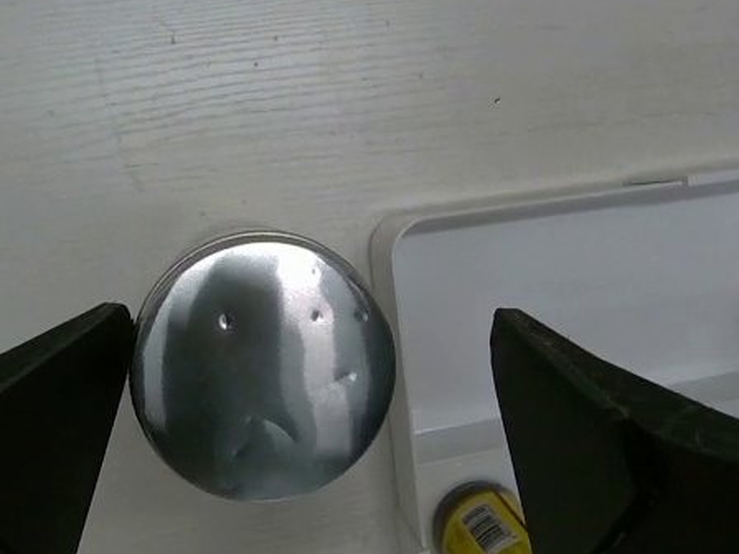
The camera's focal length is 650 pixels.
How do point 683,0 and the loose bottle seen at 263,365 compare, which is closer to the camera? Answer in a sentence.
Depth-wise, of point 683,0 and the loose bottle seen at 263,365, the nearer is the loose bottle seen at 263,365.
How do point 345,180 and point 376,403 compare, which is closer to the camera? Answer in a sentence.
Depth-wise, of point 345,180 and point 376,403, the nearer is point 376,403.
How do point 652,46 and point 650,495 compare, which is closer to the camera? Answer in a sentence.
Depth-wise, of point 652,46 and point 650,495, the nearer is point 650,495.
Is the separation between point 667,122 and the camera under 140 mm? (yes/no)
no
